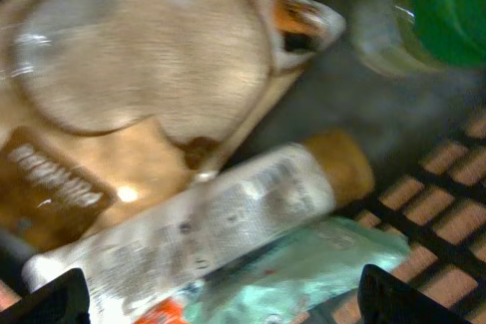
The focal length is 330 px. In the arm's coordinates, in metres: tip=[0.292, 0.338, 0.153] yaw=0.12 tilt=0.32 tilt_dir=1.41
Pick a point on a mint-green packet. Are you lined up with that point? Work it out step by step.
Mint-green packet: pixel (307, 270)
Spot straight below the gripper: (209, 205)
Offset right in the picture: about 0.049 m
Offset up in the picture: about -0.027 m
Picture right, in the arm's axes = (cos(yaw), sin(yaw)) = (cos(0.12), sin(0.12)) = (0.993, 0.120)
Picture up, in the arm's axes = (-sin(yaw), cos(yaw)) = (-0.120, 0.993)
Move = offset right * picture right + offset up * picture up = 0.049 * (0.993, 0.120) + (-0.027) * (-0.120, 0.993) = (0.052, -0.021) m
Target = tip + move = (0.292, 0.338) + (0.052, -0.021) = (0.344, 0.317) m
Length of the move = sqrt(0.052^2 + (-0.021)^2) = 0.056 m
Lined up (within 0.02 m)? 0.056 >= 0.02, so no
